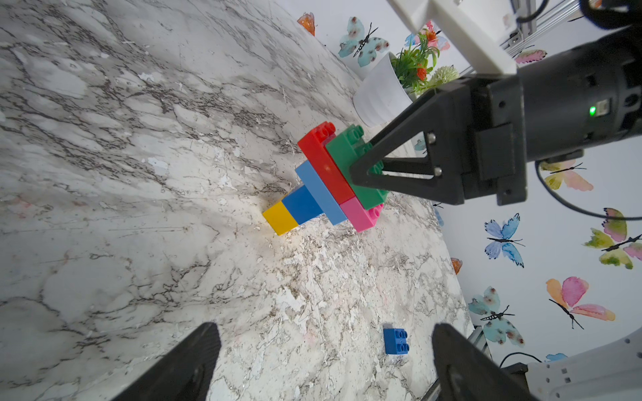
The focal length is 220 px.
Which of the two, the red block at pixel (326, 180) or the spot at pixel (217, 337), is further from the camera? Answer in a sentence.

When the red block at pixel (326, 180) and the spot at pixel (217, 337) are compared by camera distance, the farther is the red block at pixel (326, 180).

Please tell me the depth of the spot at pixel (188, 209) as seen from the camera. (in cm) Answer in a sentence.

The spot at pixel (188, 209) has a depth from the camera of 20.5 cm.

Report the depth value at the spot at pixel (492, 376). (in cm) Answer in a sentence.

The distance between the lens and the spot at pixel (492, 376) is 6.4 cm.

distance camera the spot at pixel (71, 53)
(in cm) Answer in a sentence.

Looking through the camera, the spot at pixel (71, 53) is about 18.1 cm away.

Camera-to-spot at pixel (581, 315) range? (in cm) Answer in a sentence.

The camera sees the spot at pixel (581, 315) at a depth of 55.1 cm.

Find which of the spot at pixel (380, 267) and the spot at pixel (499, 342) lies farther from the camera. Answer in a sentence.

Of the spot at pixel (380, 267) and the spot at pixel (499, 342), the camera is farther from the spot at pixel (499, 342).

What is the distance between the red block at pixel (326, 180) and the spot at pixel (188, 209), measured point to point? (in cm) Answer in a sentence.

Measured point to point, the red block at pixel (326, 180) and the spot at pixel (188, 209) are 12.9 cm apart.

